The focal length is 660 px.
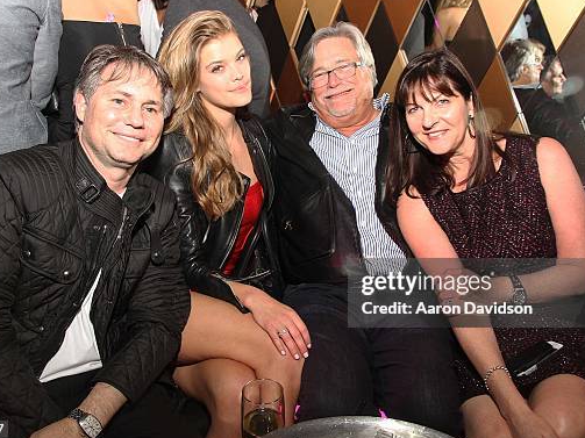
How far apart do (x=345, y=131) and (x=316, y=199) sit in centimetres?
27

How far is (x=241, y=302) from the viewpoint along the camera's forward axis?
6.51 feet

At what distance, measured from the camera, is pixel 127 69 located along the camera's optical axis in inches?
66.4

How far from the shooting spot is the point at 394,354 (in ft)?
6.30

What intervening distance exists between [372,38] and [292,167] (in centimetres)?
106

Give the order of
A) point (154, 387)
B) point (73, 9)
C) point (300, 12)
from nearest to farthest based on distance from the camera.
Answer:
point (154, 387) < point (73, 9) < point (300, 12)

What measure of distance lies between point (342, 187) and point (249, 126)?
407mm

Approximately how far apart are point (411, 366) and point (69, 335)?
0.93 meters

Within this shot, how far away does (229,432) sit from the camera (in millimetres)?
1770

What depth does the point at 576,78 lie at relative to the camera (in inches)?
92.3

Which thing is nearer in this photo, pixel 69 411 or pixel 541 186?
pixel 69 411

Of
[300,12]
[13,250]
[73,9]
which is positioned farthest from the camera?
[300,12]

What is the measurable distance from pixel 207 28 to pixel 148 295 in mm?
881

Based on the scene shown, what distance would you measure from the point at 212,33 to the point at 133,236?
75 cm

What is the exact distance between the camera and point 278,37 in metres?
3.59

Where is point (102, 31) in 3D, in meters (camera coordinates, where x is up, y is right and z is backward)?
(0.61, -0.62, -2.14)

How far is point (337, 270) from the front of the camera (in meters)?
2.15

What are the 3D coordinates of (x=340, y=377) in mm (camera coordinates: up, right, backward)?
(-440, 132, -1832)

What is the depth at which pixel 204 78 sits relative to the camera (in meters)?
2.14

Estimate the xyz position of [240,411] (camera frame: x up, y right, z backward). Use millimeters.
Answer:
(-520, -141, -1771)

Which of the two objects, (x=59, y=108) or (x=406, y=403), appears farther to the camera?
(x=59, y=108)

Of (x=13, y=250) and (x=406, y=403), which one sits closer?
(x=13, y=250)

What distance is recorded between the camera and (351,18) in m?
3.09
